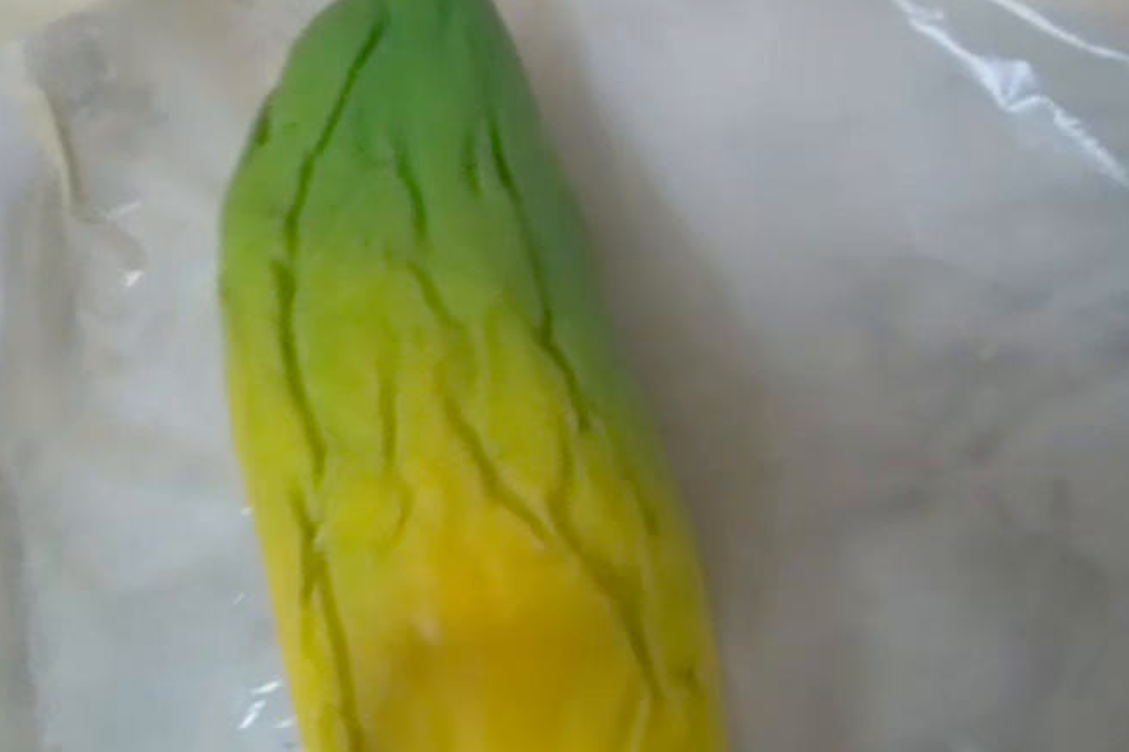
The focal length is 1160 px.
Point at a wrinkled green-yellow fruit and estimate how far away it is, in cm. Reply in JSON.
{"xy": [462, 493], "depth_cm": 12.7}
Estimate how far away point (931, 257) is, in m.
0.152
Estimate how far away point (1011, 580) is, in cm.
14.1
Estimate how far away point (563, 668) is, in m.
0.120
